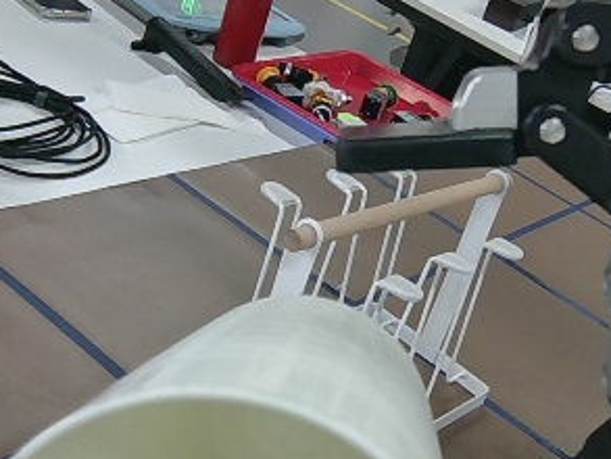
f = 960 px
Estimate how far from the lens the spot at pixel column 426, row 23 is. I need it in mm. From where the picture was taken, the spot at pixel column 426, row 23 is about 2174 mm away.
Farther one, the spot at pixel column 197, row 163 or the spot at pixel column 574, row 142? In this photo, of the spot at pixel column 197, row 163 and the spot at pixel column 574, row 142, the more distant one is the spot at pixel column 197, row 163.
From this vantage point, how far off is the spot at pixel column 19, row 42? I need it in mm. The spot at pixel column 19, row 42 appears at a camera distance of 1295 mm.
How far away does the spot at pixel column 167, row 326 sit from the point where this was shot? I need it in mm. The estimated depth of the spot at pixel column 167, row 326 from the camera is 738 mm.
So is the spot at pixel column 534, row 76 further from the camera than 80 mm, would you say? yes
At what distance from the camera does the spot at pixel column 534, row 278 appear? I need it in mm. From where the picture was taken, the spot at pixel column 534, row 278 is about 986 mm away.
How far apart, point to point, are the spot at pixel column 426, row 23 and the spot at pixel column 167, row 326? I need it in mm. Between the spot at pixel column 426, row 23 and the spot at pixel column 167, row 326, the distance is 1580 mm.
